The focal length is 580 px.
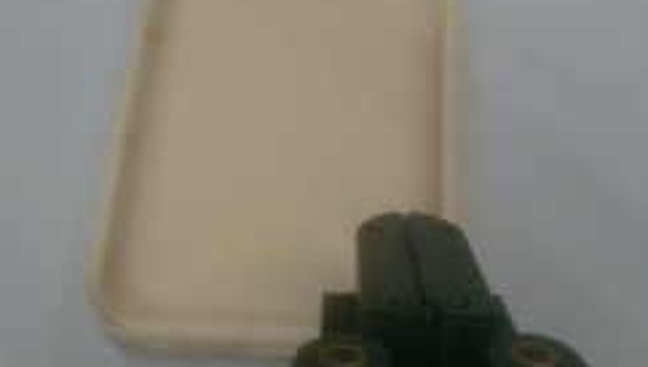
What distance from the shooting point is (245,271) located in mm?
137

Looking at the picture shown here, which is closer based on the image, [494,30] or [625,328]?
[625,328]

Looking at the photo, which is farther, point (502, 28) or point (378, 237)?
point (502, 28)

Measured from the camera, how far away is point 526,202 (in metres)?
0.141

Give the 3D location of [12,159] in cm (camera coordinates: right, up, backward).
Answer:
(-7.9, 0.6, -15.2)

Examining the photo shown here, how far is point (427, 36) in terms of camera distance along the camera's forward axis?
0.529ft

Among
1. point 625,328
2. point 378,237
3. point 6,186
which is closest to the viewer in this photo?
point 378,237

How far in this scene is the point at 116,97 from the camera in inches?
6.22

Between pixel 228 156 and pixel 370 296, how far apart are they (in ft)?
0.262

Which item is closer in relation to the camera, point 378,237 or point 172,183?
point 378,237

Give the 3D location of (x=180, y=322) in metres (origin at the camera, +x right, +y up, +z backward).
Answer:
(-0.033, -0.032, -0.133)

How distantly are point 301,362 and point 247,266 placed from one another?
0.234 feet

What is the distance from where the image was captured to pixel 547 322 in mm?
129

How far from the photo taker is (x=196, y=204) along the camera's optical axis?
0.144m

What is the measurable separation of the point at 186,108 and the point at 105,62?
0.091 ft

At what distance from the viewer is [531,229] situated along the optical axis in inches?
5.45

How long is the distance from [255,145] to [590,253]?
3.39 inches

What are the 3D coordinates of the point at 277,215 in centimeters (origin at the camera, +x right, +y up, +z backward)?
(-1.1, -0.8, -14.2)

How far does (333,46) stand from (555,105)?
0.061 metres

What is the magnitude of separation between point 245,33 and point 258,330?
0.081 m

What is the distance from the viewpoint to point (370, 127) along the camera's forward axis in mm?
151

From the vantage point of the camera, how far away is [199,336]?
0.131 m

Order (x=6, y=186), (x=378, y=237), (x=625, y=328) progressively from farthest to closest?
(x=6, y=186), (x=625, y=328), (x=378, y=237)
